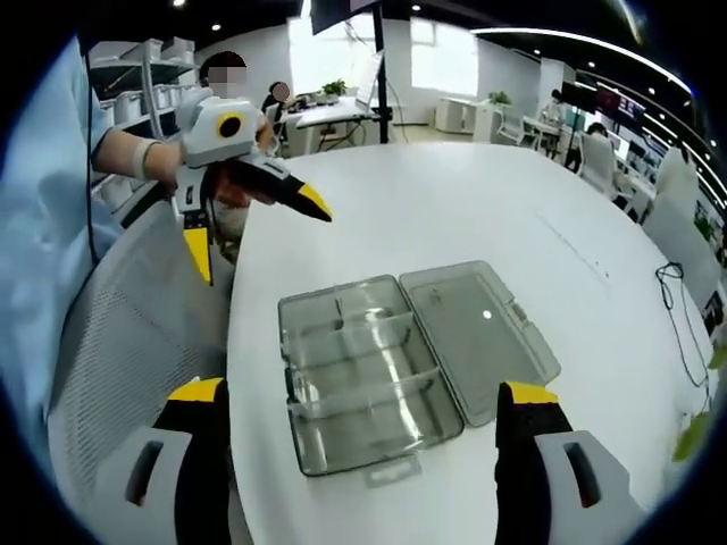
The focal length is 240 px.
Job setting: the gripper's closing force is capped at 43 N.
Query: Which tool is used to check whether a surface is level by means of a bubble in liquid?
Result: A spirit level
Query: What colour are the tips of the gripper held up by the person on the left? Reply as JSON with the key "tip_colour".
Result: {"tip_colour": "yellow"}
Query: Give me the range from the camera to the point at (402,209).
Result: Looks like 405mm.
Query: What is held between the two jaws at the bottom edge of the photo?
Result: The jaws are open and aren't holding anything.
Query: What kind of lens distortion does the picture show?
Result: Fisheye, with dark rounded edges
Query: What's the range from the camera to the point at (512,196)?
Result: Depth: 446mm.
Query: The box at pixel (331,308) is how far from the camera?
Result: Roughly 240mm.
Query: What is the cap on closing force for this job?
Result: 43 N
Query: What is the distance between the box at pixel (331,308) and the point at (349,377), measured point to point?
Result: It comes to 72mm.
